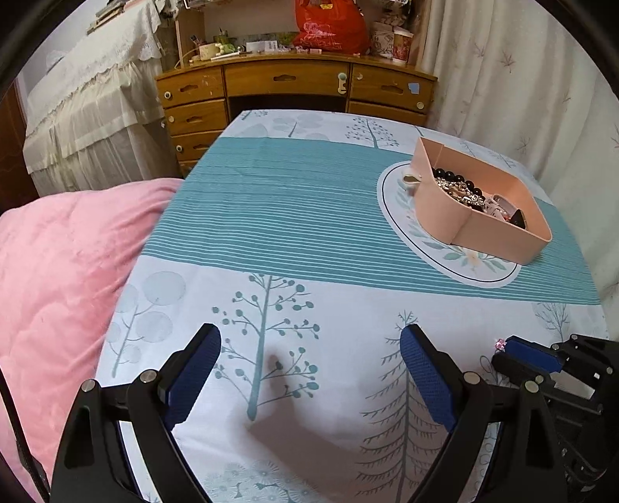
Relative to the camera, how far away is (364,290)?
6.95 inches

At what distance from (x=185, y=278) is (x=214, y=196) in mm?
102

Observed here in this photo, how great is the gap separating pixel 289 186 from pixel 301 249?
0.087m

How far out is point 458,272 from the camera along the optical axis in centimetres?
18.9

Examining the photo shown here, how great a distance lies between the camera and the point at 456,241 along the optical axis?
205 millimetres

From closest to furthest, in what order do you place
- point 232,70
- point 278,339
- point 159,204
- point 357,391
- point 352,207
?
point 357,391, point 278,339, point 352,207, point 159,204, point 232,70

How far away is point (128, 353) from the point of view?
13.4cm

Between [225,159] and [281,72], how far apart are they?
716 millimetres

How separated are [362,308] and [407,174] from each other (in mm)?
151

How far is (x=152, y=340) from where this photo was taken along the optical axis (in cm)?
14.3

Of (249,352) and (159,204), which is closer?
(249,352)

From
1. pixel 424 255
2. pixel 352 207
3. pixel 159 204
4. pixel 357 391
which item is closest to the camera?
pixel 357 391

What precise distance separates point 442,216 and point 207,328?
0.204m

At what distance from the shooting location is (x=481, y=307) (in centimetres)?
16.7

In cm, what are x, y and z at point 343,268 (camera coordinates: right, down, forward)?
(2.7, 1.3, 18.9)

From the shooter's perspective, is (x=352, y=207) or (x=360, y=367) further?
(x=352, y=207)

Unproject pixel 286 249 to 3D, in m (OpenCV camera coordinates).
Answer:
(-0.019, -0.002, 0.200)

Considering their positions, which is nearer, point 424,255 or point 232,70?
point 424,255

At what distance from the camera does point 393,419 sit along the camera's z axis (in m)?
0.118

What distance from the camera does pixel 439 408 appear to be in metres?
0.063

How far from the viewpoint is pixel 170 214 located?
22.2 cm

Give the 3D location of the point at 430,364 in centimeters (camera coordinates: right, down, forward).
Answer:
(4.7, 4.3, 7.8)

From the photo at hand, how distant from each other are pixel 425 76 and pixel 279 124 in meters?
0.755
